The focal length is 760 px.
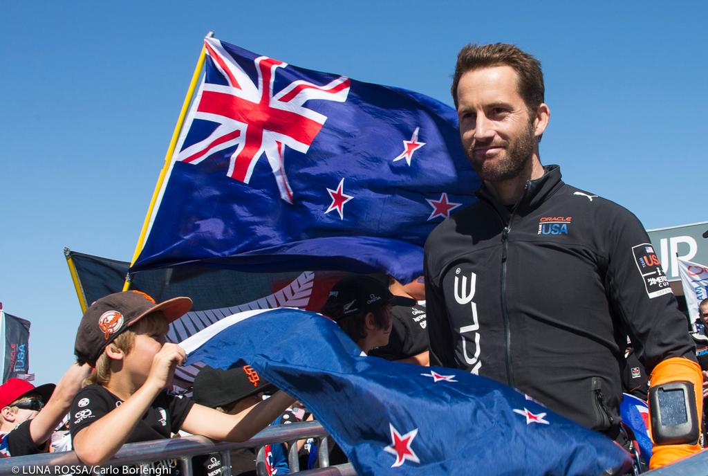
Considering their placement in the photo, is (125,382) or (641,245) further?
(125,382)

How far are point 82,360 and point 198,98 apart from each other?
8.61 ft

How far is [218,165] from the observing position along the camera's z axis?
17.1 feet

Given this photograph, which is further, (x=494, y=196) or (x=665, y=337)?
(x=494, y=196)

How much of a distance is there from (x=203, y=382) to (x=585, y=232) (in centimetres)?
264

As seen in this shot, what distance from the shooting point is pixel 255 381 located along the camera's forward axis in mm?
4102

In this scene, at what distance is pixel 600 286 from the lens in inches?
86.7

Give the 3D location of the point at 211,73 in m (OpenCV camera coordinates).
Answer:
(-1.02, -1.18, 5.46)

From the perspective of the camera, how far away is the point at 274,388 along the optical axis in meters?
4.92

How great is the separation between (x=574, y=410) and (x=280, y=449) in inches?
126

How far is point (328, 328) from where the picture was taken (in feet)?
8.39

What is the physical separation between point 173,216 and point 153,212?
0.47 ft

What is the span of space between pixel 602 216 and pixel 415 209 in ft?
10.8

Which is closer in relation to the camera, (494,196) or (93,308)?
(494,196)

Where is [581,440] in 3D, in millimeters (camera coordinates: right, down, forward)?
(540, 481, 1812)

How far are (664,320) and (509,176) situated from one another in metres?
0.65

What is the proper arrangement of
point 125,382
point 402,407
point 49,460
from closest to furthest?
1. point 402,407
2. point 49,460
3. point 125,382

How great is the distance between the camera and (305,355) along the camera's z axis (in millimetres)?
2393

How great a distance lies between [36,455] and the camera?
2459mm

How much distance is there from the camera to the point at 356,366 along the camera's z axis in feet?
7.38

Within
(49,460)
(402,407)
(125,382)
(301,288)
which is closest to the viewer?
(402,407)

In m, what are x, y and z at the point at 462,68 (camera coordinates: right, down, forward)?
(0.35, -0.55, 2.47)

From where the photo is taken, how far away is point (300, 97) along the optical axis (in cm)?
554
